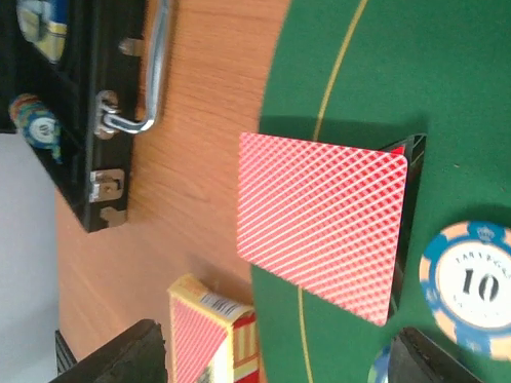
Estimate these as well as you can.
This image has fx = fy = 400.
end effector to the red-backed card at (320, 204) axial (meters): 0.076
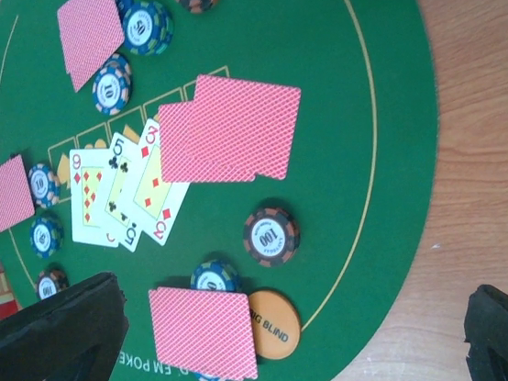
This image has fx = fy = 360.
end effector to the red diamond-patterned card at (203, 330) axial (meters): 0.121
